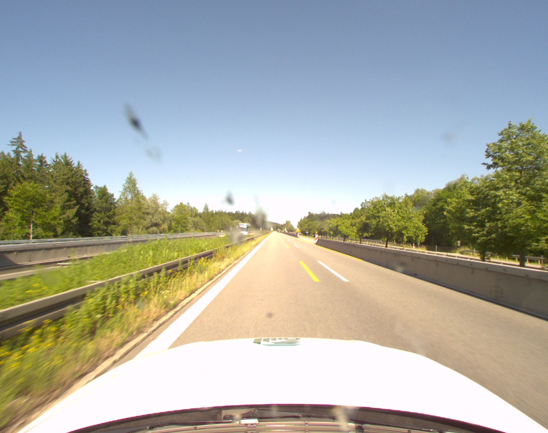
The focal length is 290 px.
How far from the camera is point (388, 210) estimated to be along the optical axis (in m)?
27.3

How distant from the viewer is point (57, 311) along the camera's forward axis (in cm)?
341

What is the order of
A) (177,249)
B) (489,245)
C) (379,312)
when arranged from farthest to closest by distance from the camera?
(489,245) → (177,249) → (379,312)

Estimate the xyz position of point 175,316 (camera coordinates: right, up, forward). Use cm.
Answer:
(-182, -182, 523)

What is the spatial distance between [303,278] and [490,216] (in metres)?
11.9

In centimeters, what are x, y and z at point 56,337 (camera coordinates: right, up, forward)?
(-234, -128, 304)

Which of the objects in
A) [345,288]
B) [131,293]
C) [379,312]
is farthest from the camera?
[345,288]

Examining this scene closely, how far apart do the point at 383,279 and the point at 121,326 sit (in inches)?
291

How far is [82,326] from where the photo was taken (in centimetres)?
336

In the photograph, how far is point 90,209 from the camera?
66069 mm

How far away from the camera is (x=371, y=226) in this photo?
99.6 feet

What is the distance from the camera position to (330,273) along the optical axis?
10261 millimetres

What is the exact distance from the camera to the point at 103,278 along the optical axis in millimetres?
4453

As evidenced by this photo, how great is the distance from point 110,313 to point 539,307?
690 centimetres

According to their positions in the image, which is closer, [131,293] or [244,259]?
[131,293]

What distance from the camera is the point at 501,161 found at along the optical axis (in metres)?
16.3

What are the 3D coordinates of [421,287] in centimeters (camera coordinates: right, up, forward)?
(391, -187, 759)

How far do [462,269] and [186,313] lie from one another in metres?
6.56

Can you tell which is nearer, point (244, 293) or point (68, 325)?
point (68, 325)

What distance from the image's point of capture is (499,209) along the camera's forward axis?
14715mm

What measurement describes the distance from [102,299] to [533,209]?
53.7 ft

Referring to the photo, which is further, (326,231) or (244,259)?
(326,231)

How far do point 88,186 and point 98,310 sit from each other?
3056 inches
